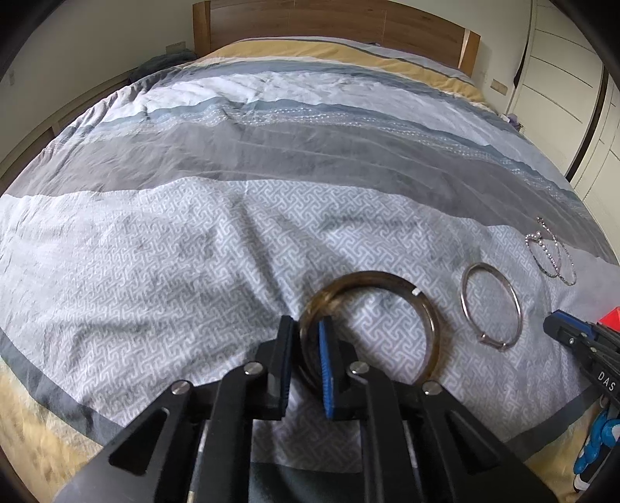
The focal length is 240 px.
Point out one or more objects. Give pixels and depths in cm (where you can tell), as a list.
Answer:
- thick amber bangle (368, 276)
- patterned bedspread (174, 251): 12.9 cm

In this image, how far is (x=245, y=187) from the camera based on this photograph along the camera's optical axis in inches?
6.60

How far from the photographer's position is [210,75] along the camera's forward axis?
553 mm

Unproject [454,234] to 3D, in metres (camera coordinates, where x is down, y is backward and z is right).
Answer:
(-0.020, -0.157, 0.113)

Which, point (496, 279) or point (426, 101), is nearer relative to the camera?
point (496, 279)

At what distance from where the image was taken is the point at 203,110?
0.971 feet

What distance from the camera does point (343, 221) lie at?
0.502 feet

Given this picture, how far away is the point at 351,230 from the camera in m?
0.150

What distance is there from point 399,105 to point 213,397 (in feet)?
1.755

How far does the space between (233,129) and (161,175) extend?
0.353 ft

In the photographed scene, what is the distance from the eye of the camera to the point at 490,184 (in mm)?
222

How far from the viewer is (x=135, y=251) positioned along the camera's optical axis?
0.127 m

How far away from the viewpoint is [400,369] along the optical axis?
100mm

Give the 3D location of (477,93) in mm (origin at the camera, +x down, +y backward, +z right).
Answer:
(-886, -774, 900)

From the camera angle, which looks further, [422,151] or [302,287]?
[422,151]

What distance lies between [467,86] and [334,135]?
1255 millimetres

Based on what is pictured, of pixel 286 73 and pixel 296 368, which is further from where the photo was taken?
pixel 286 73

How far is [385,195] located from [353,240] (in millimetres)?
54
